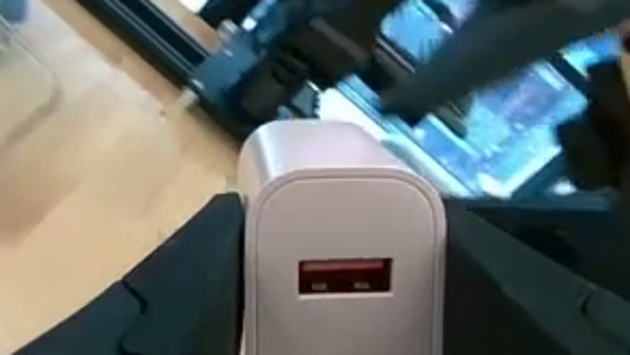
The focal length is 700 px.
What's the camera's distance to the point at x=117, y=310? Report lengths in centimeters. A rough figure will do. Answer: 7
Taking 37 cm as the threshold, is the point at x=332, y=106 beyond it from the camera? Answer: Yes
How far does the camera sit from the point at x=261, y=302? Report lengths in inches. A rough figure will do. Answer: 4
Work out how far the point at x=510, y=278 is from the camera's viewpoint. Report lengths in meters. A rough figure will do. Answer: 0.08
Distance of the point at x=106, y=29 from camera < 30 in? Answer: Yes
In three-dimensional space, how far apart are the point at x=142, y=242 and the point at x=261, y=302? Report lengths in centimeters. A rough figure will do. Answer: 40
